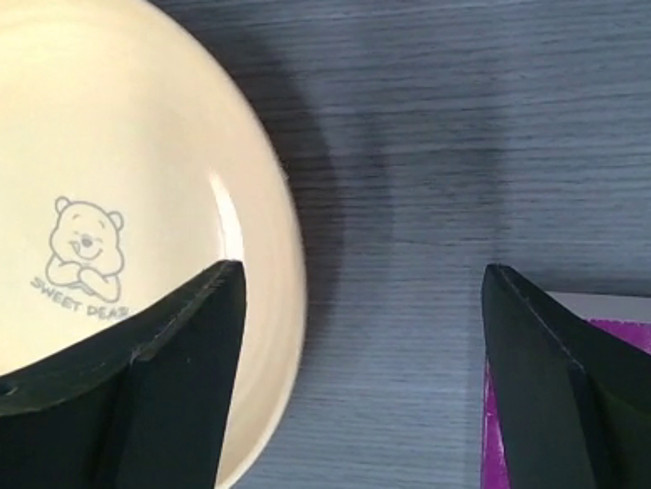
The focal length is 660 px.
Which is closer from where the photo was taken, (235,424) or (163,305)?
(163,305)

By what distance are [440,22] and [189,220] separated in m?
0.11

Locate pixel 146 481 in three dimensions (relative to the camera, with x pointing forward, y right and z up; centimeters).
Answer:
(9.0, -2.3, -3.1)

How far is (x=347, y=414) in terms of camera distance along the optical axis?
0.24 m

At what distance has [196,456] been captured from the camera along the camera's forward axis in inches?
4.46

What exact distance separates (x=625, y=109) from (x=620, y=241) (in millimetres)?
42

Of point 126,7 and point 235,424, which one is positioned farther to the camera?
point 235,424

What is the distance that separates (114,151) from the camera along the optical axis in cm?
23.4

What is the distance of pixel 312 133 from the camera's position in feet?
0.73

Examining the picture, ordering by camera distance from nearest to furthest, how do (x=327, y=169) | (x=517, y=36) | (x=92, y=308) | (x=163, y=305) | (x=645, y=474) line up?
(x=645, y=474)
(x=163, y=305)
(x=517, y=36)
(x=327, y=169)
(x=92, y=308)

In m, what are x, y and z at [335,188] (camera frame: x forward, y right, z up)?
(0.225, 0.004, 0.019)

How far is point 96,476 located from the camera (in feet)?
0.24

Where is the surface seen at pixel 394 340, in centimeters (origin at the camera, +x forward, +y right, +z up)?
(23.0, 2.4, -3.3)

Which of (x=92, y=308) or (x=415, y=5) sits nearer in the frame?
(x=415, y=5)

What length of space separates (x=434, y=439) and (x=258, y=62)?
145mm

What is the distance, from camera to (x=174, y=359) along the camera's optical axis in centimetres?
10.0

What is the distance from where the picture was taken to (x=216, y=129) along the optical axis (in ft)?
0.70

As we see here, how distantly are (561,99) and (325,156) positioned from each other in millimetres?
80

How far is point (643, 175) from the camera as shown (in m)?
0.20

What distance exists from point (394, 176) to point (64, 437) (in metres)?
0.16

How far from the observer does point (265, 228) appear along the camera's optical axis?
0.700ft

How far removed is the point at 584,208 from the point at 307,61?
4.06 inches

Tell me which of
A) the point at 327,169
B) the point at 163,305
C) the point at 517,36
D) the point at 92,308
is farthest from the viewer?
the point at 92,308
